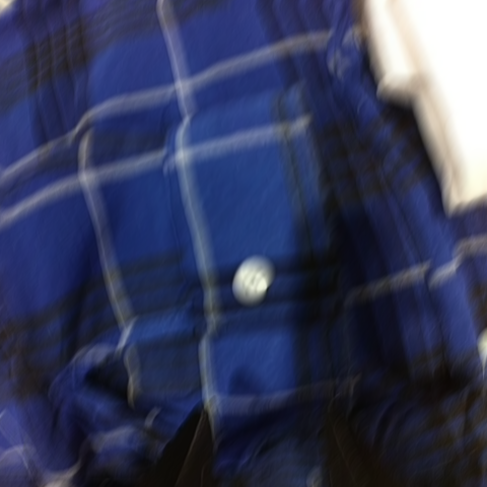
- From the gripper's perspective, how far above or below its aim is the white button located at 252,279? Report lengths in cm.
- 2.3 cm up
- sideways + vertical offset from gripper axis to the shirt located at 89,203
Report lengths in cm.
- 6.4 cm left, then 5.2 cm up
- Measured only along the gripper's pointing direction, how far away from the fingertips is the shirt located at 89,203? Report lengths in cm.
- 4.8 cm
